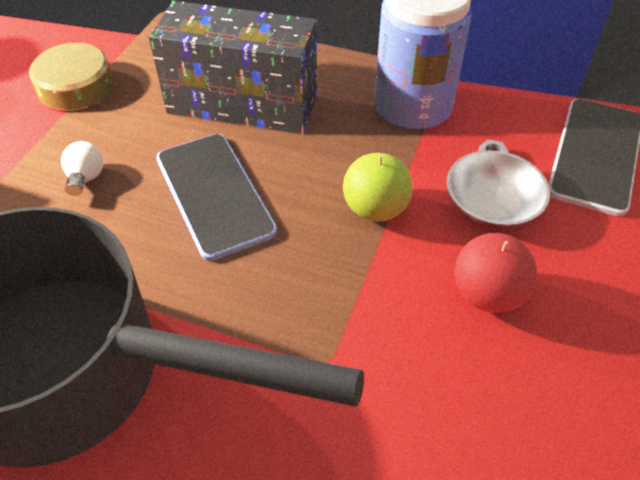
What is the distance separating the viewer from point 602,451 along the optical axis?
0.47 meters

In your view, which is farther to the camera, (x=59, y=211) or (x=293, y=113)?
(x=293, y=113)

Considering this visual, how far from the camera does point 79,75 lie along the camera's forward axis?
69.8cm

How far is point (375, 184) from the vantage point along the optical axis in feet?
1.87

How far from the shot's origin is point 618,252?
1.939 ft

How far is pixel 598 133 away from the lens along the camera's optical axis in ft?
2.23

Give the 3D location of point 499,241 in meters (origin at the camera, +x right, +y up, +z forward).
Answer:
(0.145, -0.001, 0.522)

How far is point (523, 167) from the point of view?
0.63 metres

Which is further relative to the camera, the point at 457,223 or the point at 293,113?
the point at 293,113

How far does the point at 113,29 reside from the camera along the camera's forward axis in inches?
83.10

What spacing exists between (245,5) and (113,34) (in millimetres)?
1494

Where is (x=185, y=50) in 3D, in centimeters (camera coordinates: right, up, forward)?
(-13.3, 18.7, 63.8)

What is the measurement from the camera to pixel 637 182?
2.121ft

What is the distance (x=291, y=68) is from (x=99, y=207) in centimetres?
22.9

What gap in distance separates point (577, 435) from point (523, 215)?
8.27 inches

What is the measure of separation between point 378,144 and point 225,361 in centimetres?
35.3

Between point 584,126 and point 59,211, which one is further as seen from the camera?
point 584,126

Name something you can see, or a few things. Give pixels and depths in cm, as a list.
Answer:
- bowl (498, 188): 63.6 cm
